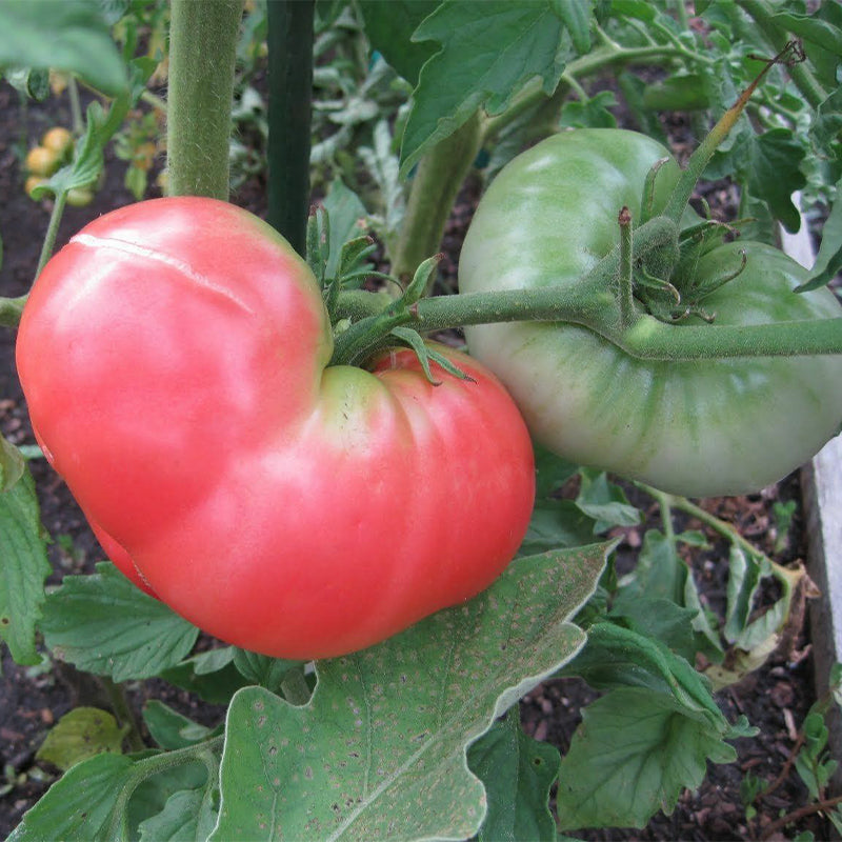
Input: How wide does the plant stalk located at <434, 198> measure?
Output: 1.5 cm
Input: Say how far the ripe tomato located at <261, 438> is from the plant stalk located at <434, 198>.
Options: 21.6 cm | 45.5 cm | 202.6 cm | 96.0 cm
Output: 21.6 cm
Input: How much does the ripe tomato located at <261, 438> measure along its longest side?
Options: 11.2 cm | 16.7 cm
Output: 11.2 cm
